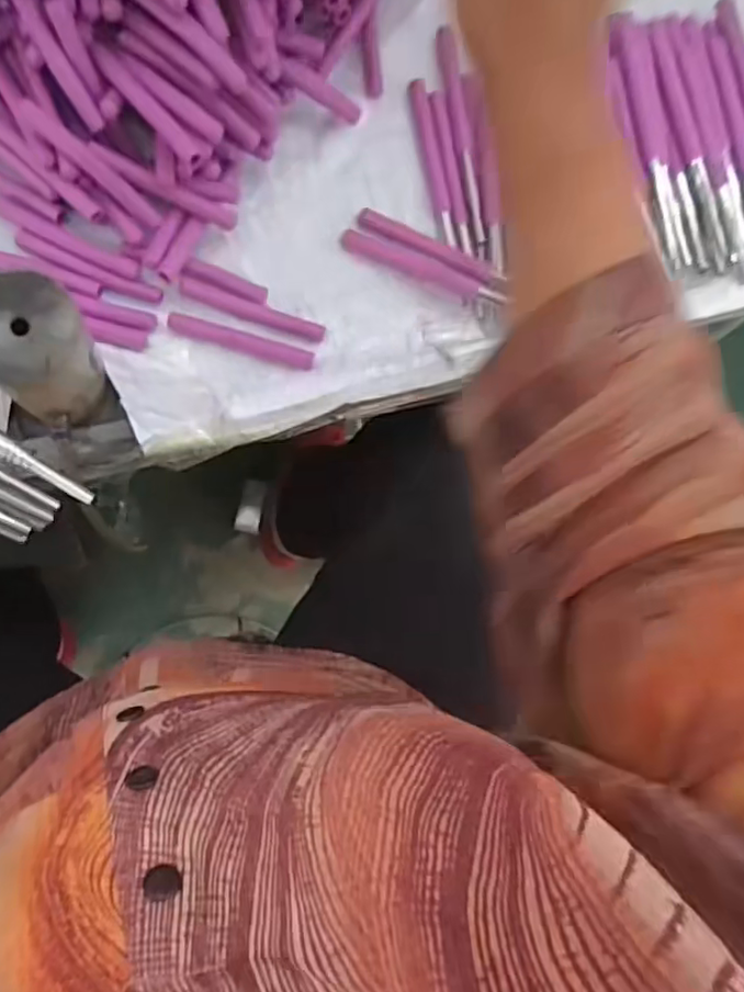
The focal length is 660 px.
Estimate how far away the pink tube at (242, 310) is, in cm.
47.5
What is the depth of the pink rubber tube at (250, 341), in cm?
47.7
